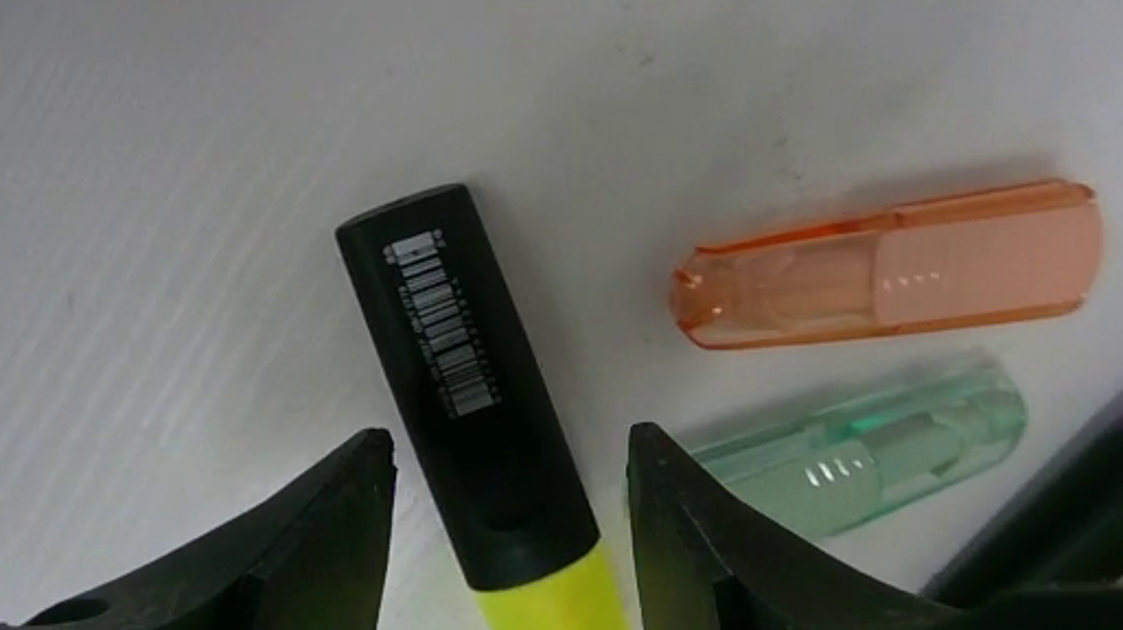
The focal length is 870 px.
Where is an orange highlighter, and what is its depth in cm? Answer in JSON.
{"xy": [1010, 252], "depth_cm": 16.1}
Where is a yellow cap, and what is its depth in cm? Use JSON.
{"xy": [559, 624], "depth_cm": 16.6}
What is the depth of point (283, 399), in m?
0.16
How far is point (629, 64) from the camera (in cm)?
15.1
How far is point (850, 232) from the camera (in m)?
0.16
